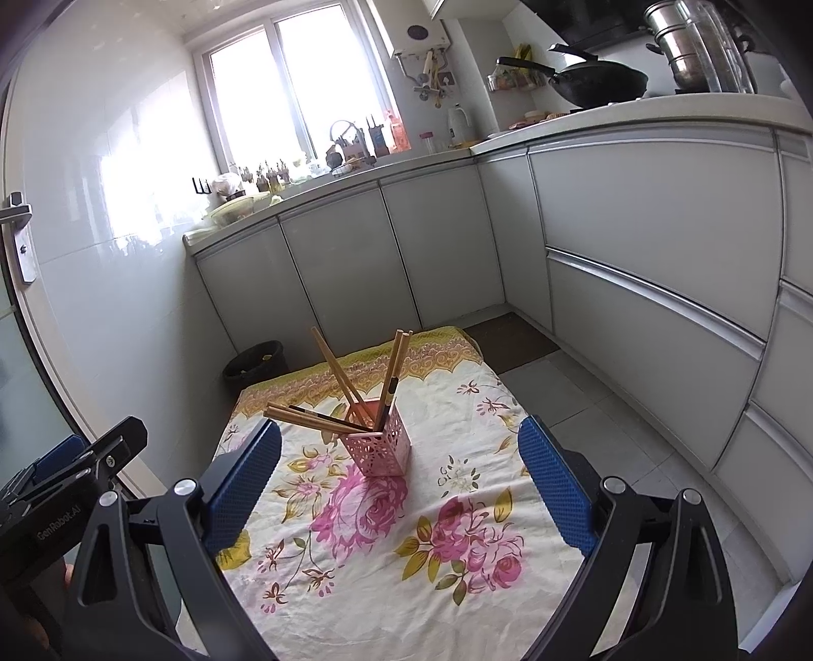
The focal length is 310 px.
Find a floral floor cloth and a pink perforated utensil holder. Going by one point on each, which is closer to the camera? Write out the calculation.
Floral floor cloth: pixel (444, 561), depth ≈ 29.5 cm
Pink perforated utensil holder: pixel (379, 453), depth ≈ 41.6 cm
Depths: 29.5 < 41.6
Closer to the camera: floral floor cloth
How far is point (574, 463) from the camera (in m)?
0.081
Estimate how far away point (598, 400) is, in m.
0.801
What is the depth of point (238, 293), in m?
1.141
